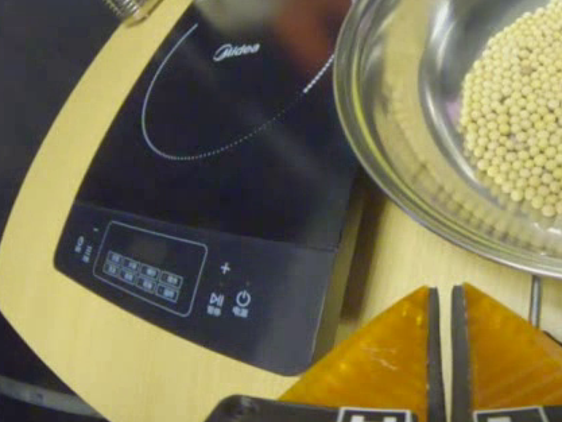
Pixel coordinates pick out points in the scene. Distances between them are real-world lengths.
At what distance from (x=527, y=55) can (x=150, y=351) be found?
34.7 centimetres

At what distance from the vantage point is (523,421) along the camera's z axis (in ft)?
0.22

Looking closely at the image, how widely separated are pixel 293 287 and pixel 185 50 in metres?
0.27

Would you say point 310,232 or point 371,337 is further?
point 310,232

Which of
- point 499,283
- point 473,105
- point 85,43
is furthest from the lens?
point 85,43

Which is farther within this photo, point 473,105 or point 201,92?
point 201,92

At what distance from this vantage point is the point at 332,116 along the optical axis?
8.97 inches

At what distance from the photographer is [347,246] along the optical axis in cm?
19.5

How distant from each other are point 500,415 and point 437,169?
155 millimetres

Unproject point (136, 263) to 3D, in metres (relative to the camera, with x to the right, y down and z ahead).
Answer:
(-0.091, 0.039, 0.257)

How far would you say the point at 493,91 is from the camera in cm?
21.4

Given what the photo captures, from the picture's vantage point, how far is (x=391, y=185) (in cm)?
17.3

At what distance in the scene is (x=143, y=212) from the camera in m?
0.28

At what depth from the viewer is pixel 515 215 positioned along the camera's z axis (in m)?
0.18

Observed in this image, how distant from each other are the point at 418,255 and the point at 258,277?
0.279ft

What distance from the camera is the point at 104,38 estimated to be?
88.2 centimetres

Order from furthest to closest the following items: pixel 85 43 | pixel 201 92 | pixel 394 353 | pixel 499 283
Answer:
pixel 85 43
pixel 201 92
pixel 499 283
pixel 394 353

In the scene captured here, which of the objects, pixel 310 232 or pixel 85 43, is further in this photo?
pixel 85 43

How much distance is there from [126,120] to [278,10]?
166mm

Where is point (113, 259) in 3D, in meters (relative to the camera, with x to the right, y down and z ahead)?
(-0.114, 0.040, 0.273)

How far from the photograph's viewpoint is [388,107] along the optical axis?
21.4 cm

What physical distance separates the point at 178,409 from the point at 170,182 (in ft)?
0.57

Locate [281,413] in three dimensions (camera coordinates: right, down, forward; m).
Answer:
(-0.004, 0.048, 0.082)
